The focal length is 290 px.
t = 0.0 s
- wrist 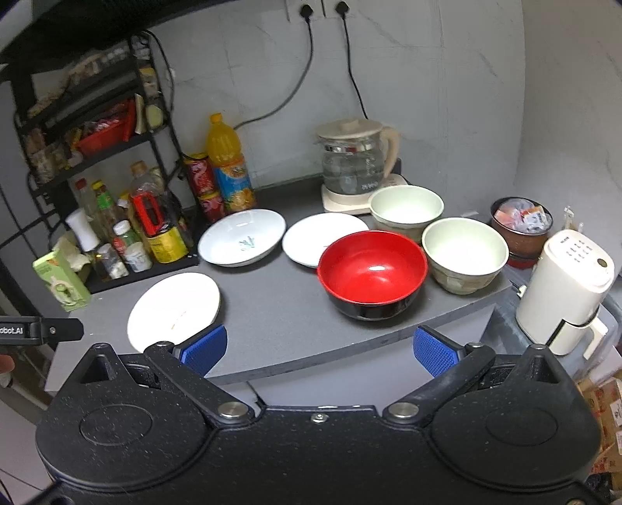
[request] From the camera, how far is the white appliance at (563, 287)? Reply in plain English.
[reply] The depth is 46cm.
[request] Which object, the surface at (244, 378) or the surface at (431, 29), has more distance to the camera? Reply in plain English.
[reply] The surface at (431, 29) lies farther out.
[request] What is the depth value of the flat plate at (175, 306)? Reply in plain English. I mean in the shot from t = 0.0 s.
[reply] 52cm.
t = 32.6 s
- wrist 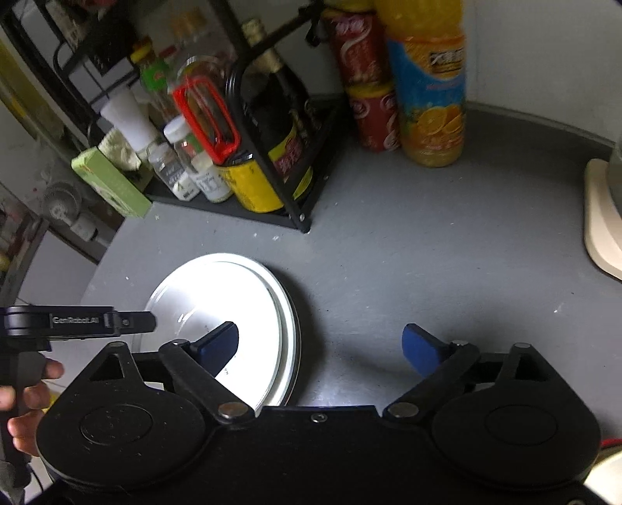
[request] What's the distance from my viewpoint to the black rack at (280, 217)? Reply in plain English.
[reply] 33cm, roughly.
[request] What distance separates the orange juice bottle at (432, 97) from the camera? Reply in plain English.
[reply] It's roughly 24cm from the lens.
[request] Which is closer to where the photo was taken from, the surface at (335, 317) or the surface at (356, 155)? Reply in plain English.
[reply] The surface at (335, 317) sits closer.
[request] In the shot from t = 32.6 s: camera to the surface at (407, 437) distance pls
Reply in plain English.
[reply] I'd say 5cm.
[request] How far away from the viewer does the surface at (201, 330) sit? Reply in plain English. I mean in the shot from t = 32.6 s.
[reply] Approximately 30cm.
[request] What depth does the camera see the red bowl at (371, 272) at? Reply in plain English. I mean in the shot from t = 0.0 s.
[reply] Depth: 50cm.
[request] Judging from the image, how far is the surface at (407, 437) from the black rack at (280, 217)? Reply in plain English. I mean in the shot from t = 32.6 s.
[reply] It's about 30cm.
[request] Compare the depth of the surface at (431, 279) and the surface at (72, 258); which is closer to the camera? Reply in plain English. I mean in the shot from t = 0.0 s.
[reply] the surface at (431, 279)
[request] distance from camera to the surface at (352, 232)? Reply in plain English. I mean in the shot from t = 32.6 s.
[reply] Around 32cm.
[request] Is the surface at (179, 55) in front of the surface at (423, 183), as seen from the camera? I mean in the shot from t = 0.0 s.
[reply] yes
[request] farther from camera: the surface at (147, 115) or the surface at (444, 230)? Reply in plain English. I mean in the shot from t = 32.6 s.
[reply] The surface at (147, 115), it's more distant.
